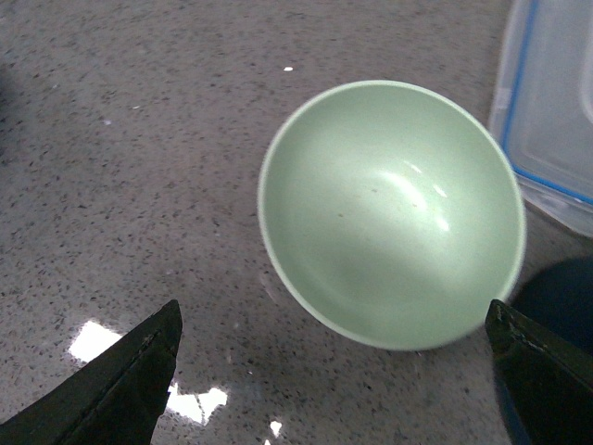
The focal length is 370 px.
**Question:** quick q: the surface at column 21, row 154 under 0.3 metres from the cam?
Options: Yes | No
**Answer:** Yes

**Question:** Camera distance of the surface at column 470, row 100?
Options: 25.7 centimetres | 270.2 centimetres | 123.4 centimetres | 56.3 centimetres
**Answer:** 25.7 centimetres

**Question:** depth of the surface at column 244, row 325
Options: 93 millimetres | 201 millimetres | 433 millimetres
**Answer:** 201 millimetres

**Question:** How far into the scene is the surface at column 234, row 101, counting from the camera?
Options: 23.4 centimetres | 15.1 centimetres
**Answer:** 23.4 centimetres

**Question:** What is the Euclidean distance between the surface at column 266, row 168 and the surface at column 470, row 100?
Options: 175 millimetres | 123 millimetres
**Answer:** 175 millimetres

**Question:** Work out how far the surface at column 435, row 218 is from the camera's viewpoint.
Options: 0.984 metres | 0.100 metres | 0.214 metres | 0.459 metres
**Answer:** 0.214 metres

